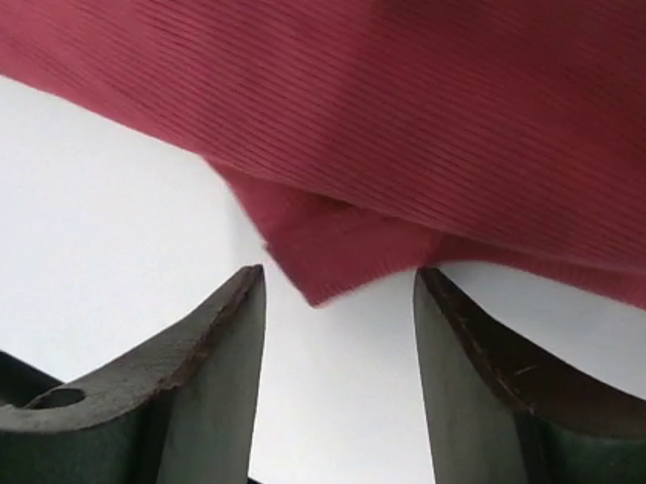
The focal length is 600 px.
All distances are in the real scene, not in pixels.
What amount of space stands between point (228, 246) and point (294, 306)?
2.7 cm

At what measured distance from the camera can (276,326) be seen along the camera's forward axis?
0.185 m

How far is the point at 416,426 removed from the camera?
174 mm

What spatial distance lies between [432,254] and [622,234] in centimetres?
4.3

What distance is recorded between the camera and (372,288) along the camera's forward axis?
0.165m

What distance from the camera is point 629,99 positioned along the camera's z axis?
0.117m

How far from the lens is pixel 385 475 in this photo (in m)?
0.187

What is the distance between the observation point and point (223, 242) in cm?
18.3

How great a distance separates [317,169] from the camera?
0.146 meters

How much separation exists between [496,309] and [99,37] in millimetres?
124

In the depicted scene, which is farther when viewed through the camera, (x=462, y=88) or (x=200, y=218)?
(x=200, y=218)

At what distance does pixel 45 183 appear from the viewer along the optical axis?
0.209m

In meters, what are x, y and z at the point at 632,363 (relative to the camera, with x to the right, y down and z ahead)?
(0.074, 0.029, 0.139)

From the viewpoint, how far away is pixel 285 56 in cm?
13.9

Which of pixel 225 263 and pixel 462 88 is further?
pixel 225 263

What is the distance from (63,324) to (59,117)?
8.6cm

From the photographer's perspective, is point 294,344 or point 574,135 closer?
point 574,135

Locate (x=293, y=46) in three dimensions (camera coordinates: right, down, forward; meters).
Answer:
(-0.007, -0.044, 0.137)

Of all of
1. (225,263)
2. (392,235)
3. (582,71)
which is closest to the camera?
(582,71)

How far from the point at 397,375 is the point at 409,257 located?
4.2cm

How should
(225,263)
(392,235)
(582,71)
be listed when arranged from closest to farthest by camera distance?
(582,71) < (392,235) < (225,263)

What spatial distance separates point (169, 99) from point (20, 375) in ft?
0.556

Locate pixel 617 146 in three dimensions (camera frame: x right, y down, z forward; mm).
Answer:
(60, -19, 121)
